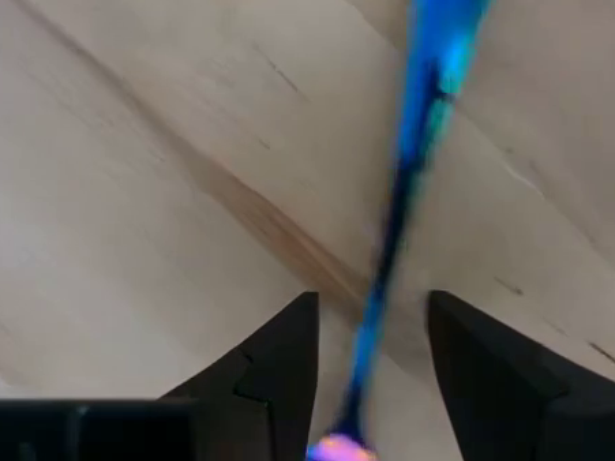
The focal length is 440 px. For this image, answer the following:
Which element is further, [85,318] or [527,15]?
[85,318]

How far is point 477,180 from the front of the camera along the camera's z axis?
0.315ft

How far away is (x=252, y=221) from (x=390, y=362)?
0.163 feet

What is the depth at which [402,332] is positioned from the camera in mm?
109

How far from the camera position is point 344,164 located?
0.328 feet

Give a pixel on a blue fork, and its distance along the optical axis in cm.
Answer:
(415, 120), 9.5 cm

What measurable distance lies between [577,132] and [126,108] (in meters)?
0.101

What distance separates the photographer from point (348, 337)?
0.366ft

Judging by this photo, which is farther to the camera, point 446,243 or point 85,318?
point 85,318

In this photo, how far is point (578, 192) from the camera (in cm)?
9.3

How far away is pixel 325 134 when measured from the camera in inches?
3.89

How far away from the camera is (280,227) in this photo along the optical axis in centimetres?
10.7

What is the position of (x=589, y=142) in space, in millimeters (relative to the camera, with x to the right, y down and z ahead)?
(61, -19, 90)

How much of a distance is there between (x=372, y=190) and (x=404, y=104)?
20mm

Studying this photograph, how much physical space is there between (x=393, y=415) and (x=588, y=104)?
0.289 feet

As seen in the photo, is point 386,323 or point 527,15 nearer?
point 527,15

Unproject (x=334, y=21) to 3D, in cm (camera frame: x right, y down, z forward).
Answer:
(0.6, -4.4, 9.2)

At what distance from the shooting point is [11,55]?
4.17 inches
